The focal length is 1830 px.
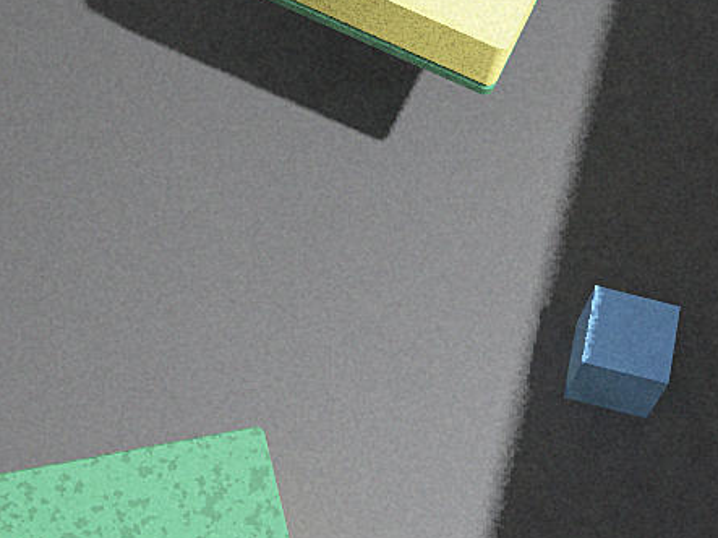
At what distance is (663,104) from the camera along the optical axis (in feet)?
2.53

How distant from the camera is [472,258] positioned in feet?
2.38

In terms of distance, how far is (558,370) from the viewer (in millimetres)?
707

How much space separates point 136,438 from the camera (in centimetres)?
67.5

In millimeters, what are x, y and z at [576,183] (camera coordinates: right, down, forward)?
(88, -35, 747)

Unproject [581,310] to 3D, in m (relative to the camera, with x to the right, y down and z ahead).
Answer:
(0.087, 0.016, 0.720)

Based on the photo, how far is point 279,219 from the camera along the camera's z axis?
724 millimetres

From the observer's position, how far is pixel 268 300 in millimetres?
707

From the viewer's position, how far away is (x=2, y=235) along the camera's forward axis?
2.319 ft

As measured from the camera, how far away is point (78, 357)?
2.254ft

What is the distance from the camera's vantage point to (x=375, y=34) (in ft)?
2.23

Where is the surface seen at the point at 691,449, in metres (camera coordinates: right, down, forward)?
(0.126, 0.068, 0.698)
